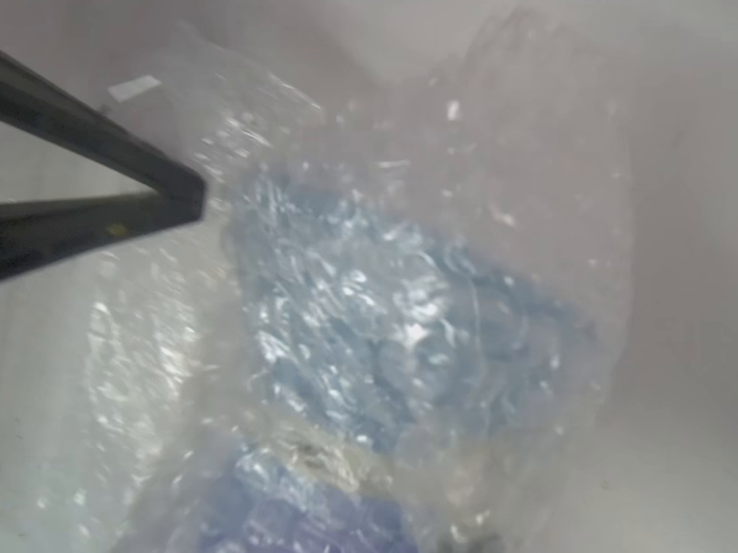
The distance from the camera to the spot at pixel (613,532) is 14.9 centimeters.
The actual distance between the spot at pixel (636,105) and the spot at pixel (613,532) is close to 15.6 centimeters.
The spot at pixel (188,190) is at a depth of 16.7 centimeters.
The spot at pixel (84,504) appears at a camera distance of 20.0 centimeters.
The spot at pixel (636,105) is at a depth of 17.1 centimeters.
Along the camera's viewing axis, the spot at pixel (192,193) is 16.8 centimeters out.
Straight-line distance, the spot at pixel (192,193) to the spot at pixel (148,216): 1.6 centimeters.
Taking depth into account, the spot at pixel (84,504) and the spot at pixel (188,190) are 13.6 centimeters apart.
